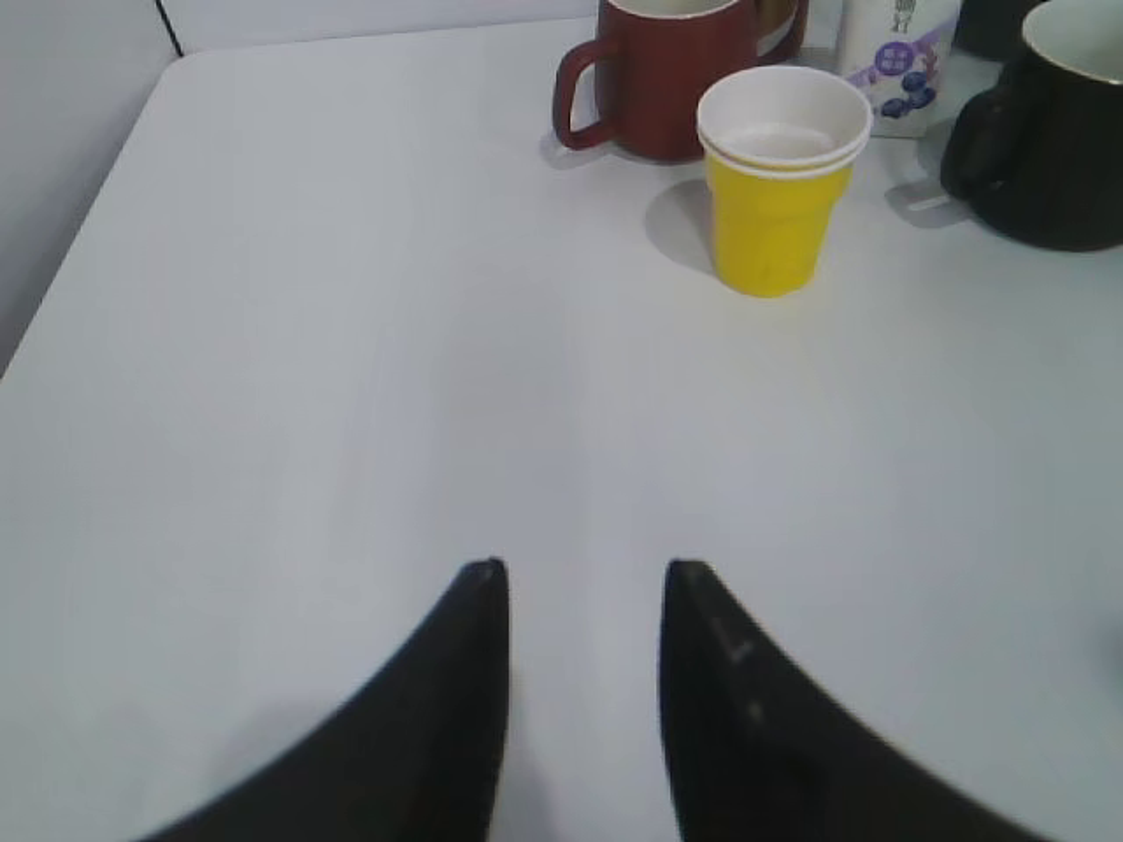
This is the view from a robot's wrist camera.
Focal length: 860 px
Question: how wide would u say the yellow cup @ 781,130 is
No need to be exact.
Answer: approximately 6 cm

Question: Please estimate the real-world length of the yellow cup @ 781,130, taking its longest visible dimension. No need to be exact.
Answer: approximately 10 cm

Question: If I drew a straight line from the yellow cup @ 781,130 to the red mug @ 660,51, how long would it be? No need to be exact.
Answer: approximately 8 cm

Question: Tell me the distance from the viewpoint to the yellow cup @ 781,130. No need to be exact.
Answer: approximately 39 cm

